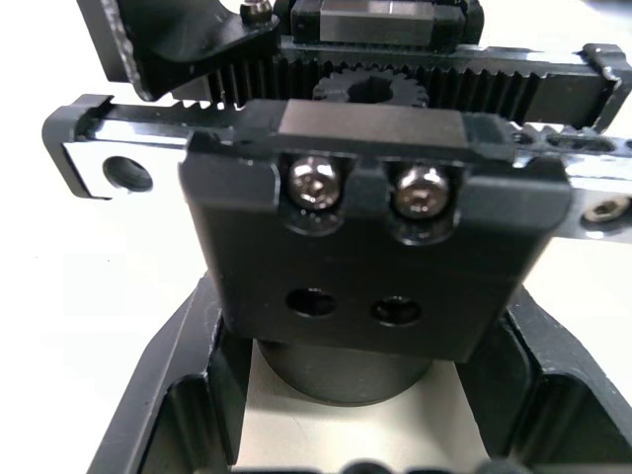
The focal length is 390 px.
Guess how far point [596, 400] is from the lens.
Maybe 5.3 centimetres.

How far do you reckon point [596, 400] is from point [367, 39]?
That's roughly 6.3 centimetres.

How far away from the viewer does point [314, 458] sit?
Close to 7.6 centimetres.

In the actual world, point [314, 458] is how far from point [497, 452]?
~3.3 centimetres

Point [497, 452] is how far from the camera?
6.6 centimetres, roughly.

What depth would a depth sensor at the camera report for point [484, 382]?
6.8 centimetres.

please estimate depth for point [420, 376]
Approximately 8.1 centimetres.

